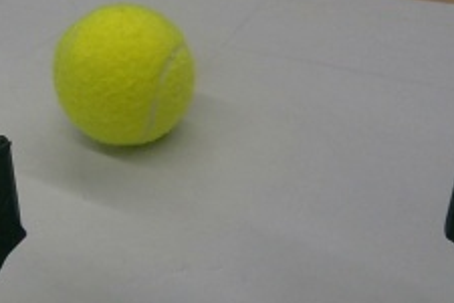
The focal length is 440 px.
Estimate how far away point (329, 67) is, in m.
0.287
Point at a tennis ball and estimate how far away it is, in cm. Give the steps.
Location: (122, 59)
Endpoints: (53, 74), (194, 74)
Span in pixels = 194 - 53 = 141 px
True span: about 6.3 cm
Depth = focal length * true span / span in pixels = 440 * 6.3 / 141 = 19.7 cm
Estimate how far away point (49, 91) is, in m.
0.263
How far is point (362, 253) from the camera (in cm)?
17.2
